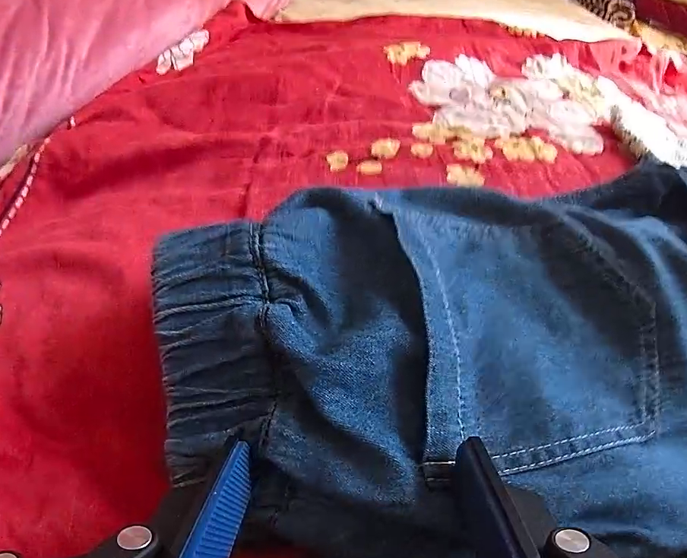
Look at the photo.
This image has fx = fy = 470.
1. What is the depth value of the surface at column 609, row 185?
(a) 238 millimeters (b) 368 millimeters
(a) 238 millimeters
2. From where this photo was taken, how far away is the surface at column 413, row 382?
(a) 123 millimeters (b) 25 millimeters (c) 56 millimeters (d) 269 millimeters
(a) 123 millimeters
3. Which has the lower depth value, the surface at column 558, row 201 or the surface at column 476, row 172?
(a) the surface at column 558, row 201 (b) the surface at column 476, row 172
(a) the surface at column 558, row 201
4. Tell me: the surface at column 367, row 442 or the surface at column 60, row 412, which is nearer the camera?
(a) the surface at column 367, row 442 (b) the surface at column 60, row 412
(a) the surface at column 367, row 442
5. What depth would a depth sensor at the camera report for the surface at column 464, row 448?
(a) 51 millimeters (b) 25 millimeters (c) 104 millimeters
(c) 104 millimeters
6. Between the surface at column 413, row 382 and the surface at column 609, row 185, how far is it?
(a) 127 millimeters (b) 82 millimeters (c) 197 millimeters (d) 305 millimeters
(c) 197 millimeters
